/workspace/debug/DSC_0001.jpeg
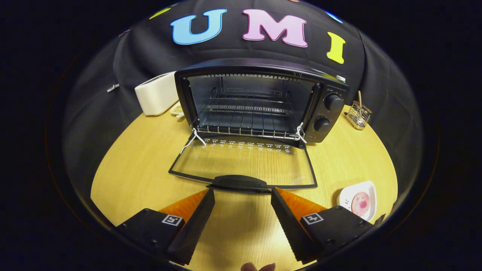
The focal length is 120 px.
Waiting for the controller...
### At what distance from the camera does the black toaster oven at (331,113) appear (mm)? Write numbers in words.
Two hundred four millimetres.

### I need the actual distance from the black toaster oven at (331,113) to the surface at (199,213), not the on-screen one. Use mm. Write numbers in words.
Two hundred eighty-five millimetres.

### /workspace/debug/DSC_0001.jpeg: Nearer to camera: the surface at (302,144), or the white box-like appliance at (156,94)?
The surface at (302,144).

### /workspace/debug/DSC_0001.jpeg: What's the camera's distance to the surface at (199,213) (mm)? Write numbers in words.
Eighty-four millimetres.

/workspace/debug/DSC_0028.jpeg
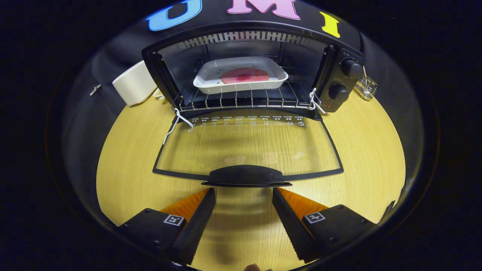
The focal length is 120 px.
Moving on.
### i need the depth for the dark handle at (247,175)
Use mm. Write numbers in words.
One hundred twenty-eight millimetres.

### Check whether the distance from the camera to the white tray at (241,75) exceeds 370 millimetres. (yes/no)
No.

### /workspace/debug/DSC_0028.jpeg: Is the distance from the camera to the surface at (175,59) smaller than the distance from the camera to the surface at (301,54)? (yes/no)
Yes.

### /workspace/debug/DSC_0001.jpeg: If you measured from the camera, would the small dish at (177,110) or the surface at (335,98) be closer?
The surface at (335,98).

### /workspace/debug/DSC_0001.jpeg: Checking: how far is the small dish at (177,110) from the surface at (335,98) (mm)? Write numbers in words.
Four hundred sixty-eight millimetres.

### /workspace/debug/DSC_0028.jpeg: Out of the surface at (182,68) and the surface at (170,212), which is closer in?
The surface at (170,212).

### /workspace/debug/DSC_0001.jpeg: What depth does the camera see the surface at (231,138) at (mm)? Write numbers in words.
Three hundred millimetres.

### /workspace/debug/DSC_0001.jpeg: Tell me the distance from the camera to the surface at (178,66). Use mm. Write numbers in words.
Four hundred ninety-eight millimetres.

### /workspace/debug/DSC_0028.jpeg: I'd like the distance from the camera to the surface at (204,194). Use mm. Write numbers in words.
One hundred twenty-nine millimetres.

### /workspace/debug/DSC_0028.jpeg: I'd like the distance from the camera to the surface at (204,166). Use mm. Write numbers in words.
One hundred eighty-two millimetres.

